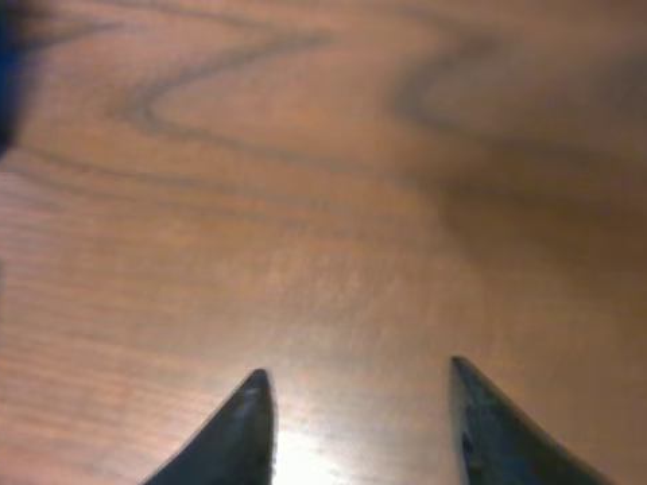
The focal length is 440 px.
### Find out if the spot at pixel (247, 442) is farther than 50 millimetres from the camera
Yep.

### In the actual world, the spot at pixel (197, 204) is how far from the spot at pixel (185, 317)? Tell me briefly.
I get 54 millimetres.

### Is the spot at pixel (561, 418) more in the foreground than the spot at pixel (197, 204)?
Yep.

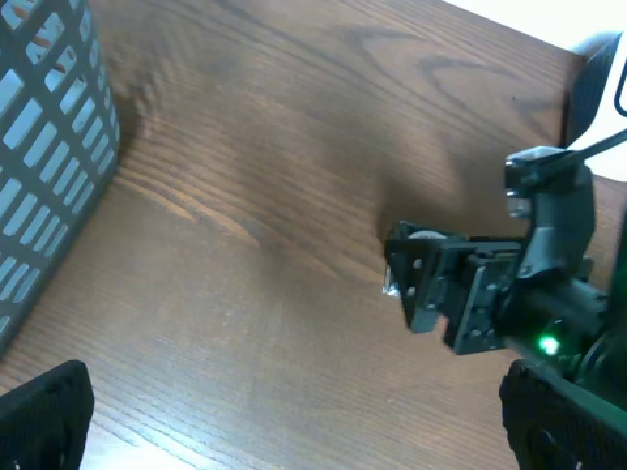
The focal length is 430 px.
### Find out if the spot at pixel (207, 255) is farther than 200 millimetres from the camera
Yep.

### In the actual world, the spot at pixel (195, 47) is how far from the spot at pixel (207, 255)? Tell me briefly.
I get 219 millimetres.

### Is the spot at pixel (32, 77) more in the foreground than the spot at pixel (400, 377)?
Yep.

